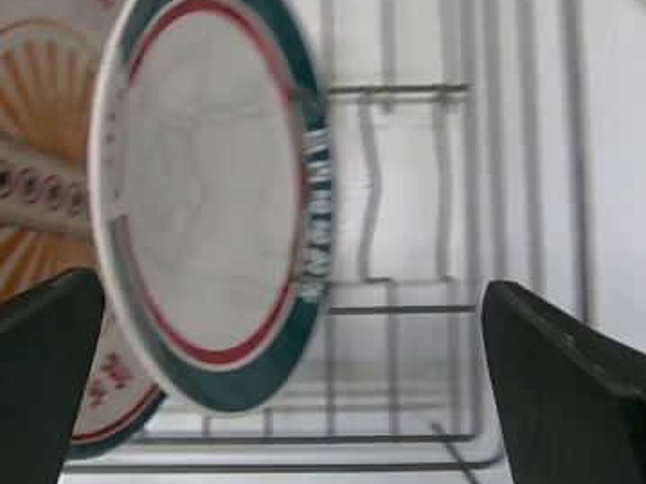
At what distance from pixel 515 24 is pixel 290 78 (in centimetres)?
13.7

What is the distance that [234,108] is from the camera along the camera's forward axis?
28.6 centimetres

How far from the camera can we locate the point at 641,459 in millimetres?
77

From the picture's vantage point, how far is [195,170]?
258mm

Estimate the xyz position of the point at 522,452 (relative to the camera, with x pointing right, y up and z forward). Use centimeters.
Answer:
(3.4, -3.6, 12.1)

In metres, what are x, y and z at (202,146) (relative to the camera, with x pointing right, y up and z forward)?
(-0.045, 0.036, 0.264)

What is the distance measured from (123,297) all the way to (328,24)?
9.02 inches

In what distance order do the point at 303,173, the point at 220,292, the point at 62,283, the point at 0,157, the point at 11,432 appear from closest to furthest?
1. the point at 11,432
2. the point at 62,283
3. the point at 0,157
4. the point at 220,292
5. the point at 303,173

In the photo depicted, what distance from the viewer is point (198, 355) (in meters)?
0.244

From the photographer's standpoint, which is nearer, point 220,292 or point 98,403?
point 98,403

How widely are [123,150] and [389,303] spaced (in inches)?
7.69

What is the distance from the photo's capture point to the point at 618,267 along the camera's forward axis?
371mm

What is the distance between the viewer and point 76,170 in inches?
10.25

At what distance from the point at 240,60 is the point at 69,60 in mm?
68

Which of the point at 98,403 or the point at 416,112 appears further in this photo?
the point at 416,112

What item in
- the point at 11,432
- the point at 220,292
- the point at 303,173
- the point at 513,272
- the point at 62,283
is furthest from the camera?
the point at 513,272

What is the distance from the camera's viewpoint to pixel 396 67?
0.375m

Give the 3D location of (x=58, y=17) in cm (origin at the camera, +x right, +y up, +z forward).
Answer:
(-9.5, 8.1, 24.8)

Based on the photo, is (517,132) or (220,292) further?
(517,132)

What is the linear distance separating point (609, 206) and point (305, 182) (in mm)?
163

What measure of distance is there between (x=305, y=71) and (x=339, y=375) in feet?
0.505

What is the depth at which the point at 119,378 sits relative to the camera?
0.230 meters

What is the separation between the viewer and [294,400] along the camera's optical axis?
36.5 centimetres
